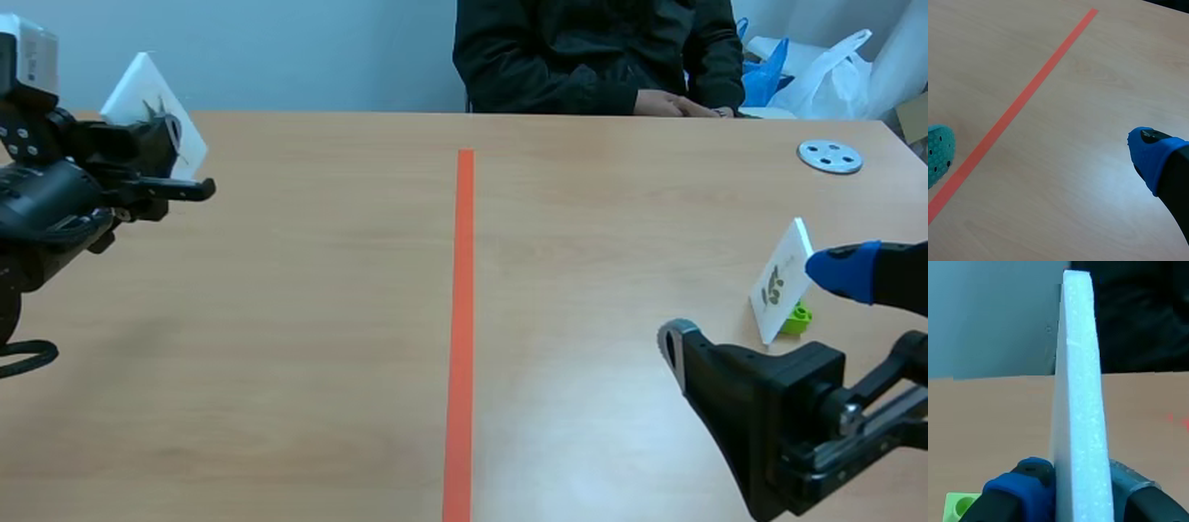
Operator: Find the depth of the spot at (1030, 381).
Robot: Looking through the camera, the spot at (1030, 381) is about 48 cm away.
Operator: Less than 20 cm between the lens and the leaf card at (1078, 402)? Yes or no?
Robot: yes
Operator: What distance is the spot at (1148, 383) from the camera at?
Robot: Judging by eye, the spot at (1148, 383) is 49 cm from the camera.
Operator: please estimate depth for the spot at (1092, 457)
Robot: From the lens, the spot at (1092, 457) is about 9 cm away.
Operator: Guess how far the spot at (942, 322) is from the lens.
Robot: The scene depth at the spot at (942, 322) is 94 cm.
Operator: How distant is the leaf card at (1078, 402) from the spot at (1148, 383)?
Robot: Taking depth into account, the spot at (1148, 383) and the leaf card at (1078, 402) are 40 cm apart.
